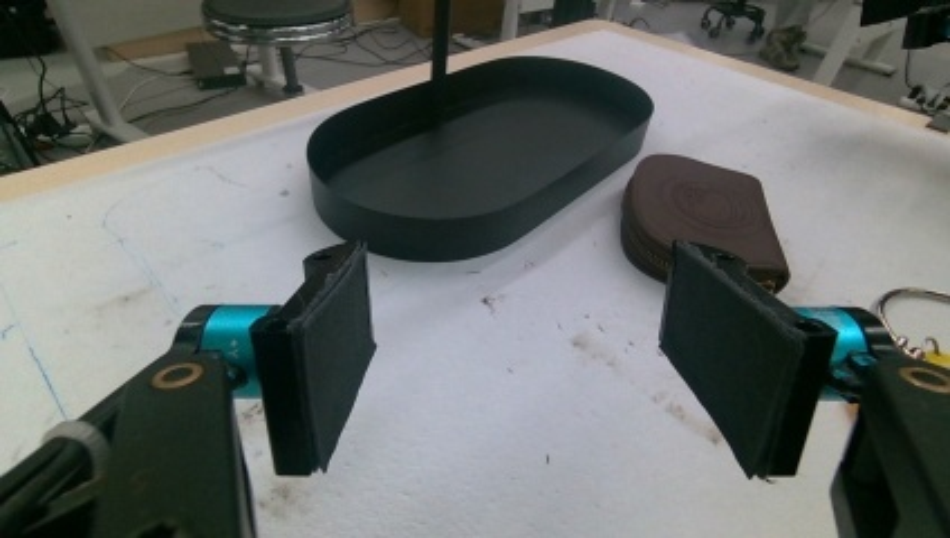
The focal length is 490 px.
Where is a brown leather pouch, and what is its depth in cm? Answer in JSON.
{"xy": [693, 202], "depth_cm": 28.6}
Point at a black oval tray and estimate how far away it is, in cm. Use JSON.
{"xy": [453, 160], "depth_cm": 35.5}
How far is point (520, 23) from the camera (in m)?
2.27
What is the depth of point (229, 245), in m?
0.27
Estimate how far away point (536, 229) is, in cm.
30.0
